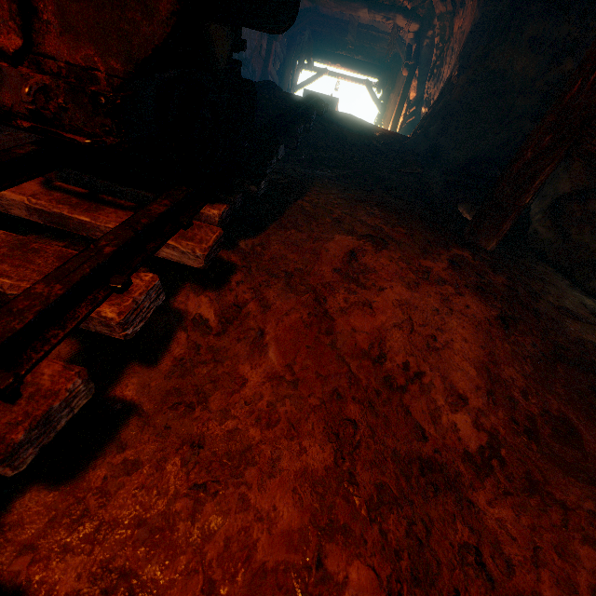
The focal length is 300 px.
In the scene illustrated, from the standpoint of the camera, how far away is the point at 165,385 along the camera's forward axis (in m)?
1.10

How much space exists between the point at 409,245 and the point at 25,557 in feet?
6.78

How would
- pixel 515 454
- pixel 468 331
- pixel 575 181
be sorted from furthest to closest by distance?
1. pixel 575 181
2. pixel 468 331
3. pixel 515 454

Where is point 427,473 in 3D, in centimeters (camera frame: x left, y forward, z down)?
(-45, 103, 61)

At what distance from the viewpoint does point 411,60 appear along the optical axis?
8.55m

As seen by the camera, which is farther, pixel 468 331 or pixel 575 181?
pixel 575 181

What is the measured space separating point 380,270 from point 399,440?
3.03ft

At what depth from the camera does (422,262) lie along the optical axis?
182 centimetres

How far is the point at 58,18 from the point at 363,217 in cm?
173

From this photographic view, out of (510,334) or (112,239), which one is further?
(510,334)

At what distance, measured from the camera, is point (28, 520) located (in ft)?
2.40

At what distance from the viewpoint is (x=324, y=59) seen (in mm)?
12641

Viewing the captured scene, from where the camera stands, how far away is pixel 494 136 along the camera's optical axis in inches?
152

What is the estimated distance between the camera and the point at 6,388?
62 centimetres

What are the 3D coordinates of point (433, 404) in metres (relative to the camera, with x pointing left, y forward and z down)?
(-0.58, 1.27, 0.45)

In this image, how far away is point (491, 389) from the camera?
4.42 feet

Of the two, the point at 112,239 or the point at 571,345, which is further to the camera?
the point at 571,345

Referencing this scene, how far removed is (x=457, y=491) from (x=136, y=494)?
1.02 m

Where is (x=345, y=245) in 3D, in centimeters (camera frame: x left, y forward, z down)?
(-29, 185, -33)

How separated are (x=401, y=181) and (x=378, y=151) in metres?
1.20

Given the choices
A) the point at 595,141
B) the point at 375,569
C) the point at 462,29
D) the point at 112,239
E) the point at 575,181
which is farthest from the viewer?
the point at 462,29

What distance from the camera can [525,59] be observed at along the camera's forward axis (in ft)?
11.8

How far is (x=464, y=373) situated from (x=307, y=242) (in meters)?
1.11
